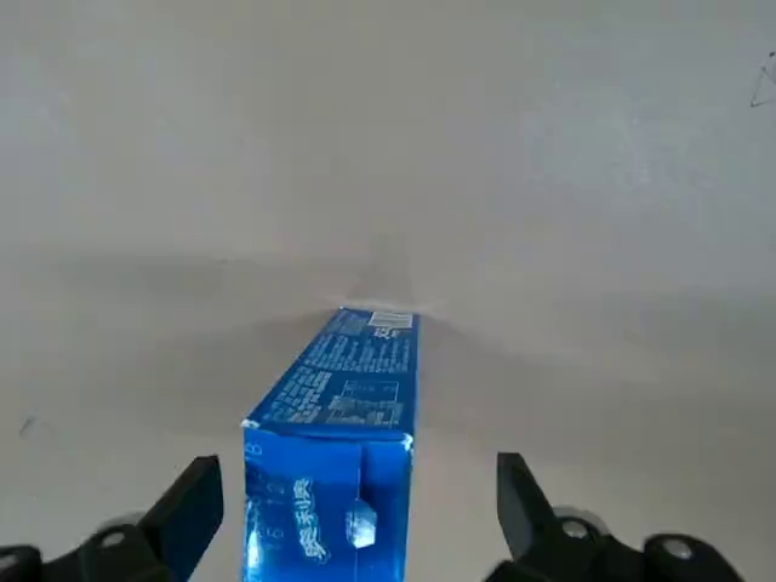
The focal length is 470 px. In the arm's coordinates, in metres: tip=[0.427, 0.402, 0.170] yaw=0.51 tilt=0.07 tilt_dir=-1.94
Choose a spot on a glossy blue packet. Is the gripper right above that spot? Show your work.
Glossy blue packet: pixel (327, 496)
Where the gripper would land: (363, 457)
Gap right in the image ≈ -0.009 m
Gap up in the image ≈ -0.004 m
Image right, in the arm's axes = (cos(yaw), sin(yaw)) = (cos(0.51), sin(0.51)) = (0.873, 0.488)
Image up, in the arm's axes = (-sin(yaw), cos(yaw)) = (-0.488, 0.873)
Move = gap right * image right + gap up * image up = -0.009 * (0.873, 0.488) + (-0.004) * (-0.488, 0.873) = (-0.006, -0.008) m
Target = tip + move = (0.427, 0.402) + (-0.006, -0.008) = (0.421, 0.394) m
Distance to move = sqrt((-0.006)^2 + (-0.008)^2) = 0.010 m
Lined up (within 0.02 m)? 0.010 < 0.02, so yes
